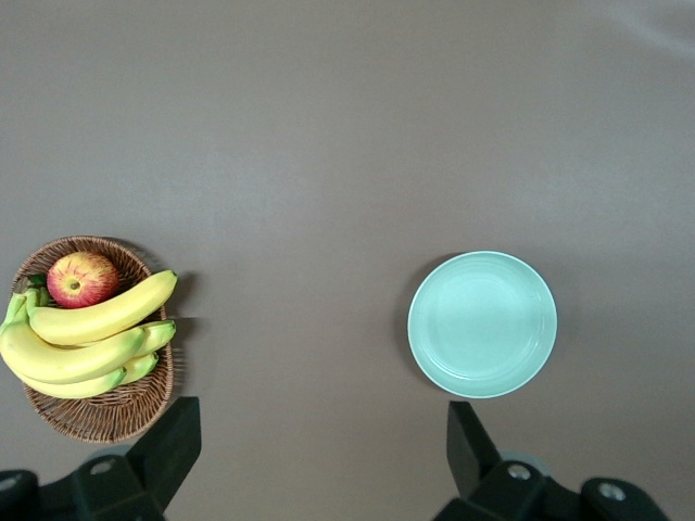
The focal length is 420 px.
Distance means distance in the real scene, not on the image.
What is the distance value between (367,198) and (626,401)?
46.1cm

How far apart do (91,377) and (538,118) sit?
64.1 centimetres

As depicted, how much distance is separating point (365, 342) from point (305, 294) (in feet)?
0.345

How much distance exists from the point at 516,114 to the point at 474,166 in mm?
88

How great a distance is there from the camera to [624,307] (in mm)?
578

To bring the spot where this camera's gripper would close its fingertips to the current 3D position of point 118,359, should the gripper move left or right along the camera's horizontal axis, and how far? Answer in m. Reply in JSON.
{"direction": "left", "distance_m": 0.259}

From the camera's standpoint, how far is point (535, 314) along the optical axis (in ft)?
1.856

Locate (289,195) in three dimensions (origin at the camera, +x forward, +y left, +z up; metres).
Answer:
(0.562, 0.082, 0.092)

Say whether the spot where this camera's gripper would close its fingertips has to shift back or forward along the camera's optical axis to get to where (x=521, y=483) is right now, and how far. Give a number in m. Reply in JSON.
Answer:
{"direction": "back", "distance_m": 0.065}

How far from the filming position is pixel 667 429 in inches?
23.23

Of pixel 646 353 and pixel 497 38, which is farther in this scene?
pixel 646 353

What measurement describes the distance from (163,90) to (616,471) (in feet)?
2.676

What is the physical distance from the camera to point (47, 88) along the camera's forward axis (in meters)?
0.547

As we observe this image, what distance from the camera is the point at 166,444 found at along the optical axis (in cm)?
12.2

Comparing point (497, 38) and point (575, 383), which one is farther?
point (575, 383)

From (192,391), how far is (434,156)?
1.516 feet

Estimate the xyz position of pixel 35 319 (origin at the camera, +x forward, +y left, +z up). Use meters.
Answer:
(0.494, 0.374, -0.065)

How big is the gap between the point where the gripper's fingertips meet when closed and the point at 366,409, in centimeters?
44.7

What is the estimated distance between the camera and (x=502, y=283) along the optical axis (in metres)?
0.569

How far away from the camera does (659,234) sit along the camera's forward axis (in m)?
0.570

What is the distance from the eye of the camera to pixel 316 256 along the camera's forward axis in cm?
56.9

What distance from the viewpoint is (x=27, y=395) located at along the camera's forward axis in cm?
54.9

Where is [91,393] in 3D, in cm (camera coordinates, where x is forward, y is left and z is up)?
(50.1, 31.1, -15.4)

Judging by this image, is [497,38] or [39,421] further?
[39,421]

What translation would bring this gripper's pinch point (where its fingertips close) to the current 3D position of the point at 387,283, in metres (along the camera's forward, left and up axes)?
(0.409, -0.060, 0.037)
